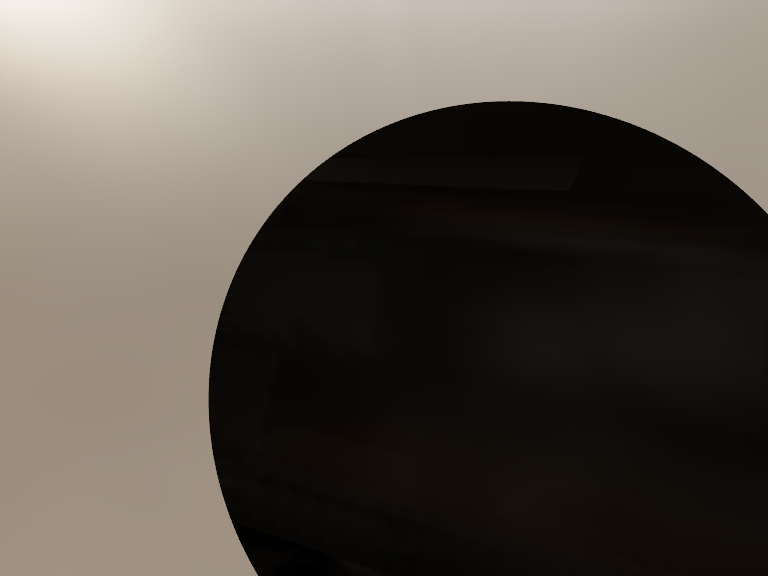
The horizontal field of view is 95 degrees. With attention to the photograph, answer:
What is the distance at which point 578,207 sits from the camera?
21.3 centimetres

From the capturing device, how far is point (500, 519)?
0.20 m

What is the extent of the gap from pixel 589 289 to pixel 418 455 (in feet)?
0.48

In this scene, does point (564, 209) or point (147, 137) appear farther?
point (564, 209)

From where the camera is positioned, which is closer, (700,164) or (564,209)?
(700,164)

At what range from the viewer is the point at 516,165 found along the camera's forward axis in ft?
0.61

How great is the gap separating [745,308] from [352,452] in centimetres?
24.4

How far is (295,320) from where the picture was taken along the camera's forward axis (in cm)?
25.9

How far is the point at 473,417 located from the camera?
0.711 feet

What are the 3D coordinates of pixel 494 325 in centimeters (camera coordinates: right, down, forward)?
(7.1, 2.4, 22.5)

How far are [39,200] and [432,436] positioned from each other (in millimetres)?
226

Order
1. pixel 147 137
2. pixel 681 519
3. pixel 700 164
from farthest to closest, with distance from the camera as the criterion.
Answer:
1. pixel 681 519
2. pixel 700 164
3. pixel 147 137

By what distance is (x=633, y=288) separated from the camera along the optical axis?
8.32 inches

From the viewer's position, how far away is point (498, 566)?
0.623 ft

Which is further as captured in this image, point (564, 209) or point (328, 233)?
point (328, 233)

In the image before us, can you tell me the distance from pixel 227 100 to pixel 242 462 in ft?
0.89

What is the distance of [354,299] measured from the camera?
0.25 m

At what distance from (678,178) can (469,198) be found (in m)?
0.10

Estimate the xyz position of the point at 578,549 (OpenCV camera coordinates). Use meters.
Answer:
(0.105, 0.141, 0.190)

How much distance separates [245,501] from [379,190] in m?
0.22

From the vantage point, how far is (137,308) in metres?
0.02

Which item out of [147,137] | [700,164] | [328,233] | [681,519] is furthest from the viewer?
[328,233]

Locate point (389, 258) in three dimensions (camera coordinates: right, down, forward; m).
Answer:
(0.004, -0.021, 0.252)
